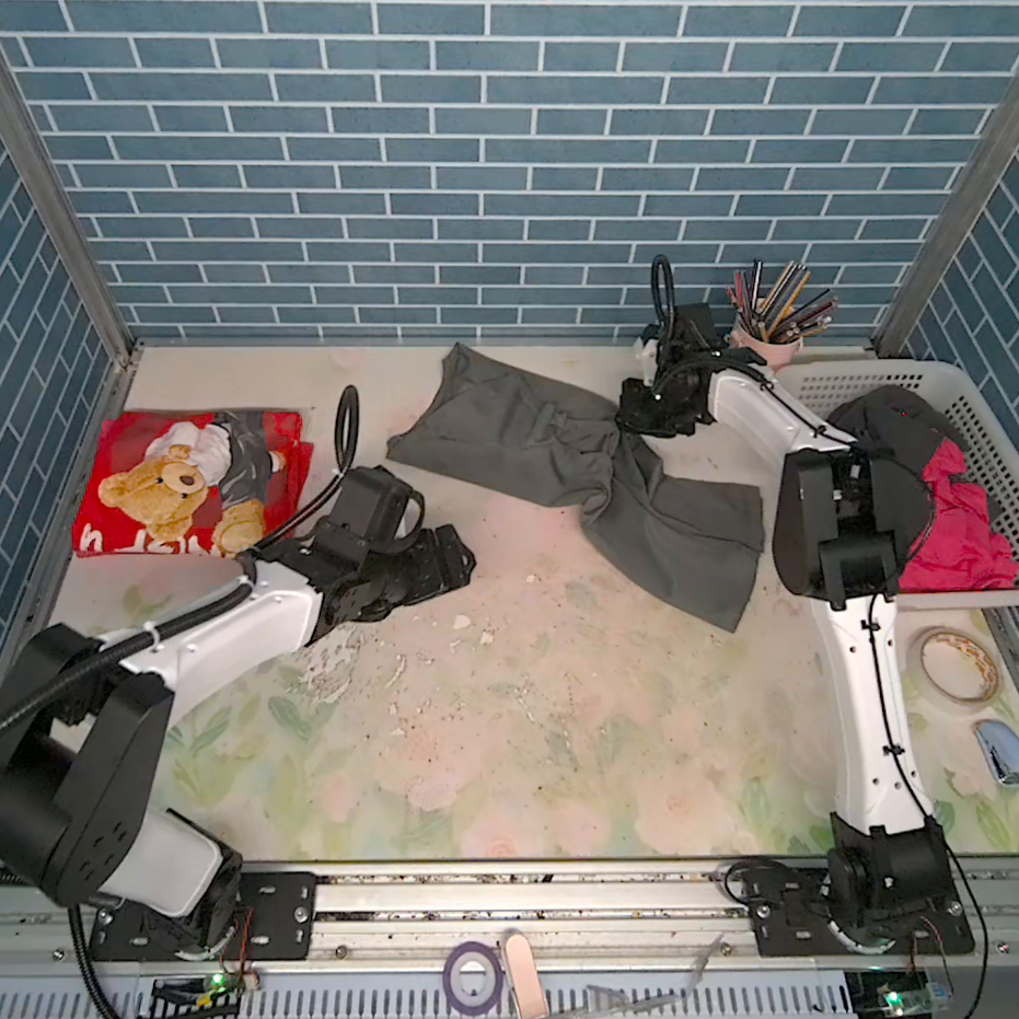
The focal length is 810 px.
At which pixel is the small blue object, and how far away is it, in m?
(1008, 757), 0.825 m
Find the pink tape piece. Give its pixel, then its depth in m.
(523, 969), 0.701 m
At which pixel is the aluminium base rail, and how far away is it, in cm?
(622, 963), 73.4 cm
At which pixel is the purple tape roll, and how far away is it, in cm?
(471, 946), 74.1 cm
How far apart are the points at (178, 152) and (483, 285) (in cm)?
44.7
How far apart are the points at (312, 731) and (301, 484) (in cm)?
32.3
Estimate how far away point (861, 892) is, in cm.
67.1
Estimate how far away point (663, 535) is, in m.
0.991
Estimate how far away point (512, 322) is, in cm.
125.1
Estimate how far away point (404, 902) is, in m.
0.771
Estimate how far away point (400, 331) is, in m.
1.263
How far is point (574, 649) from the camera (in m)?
0.928
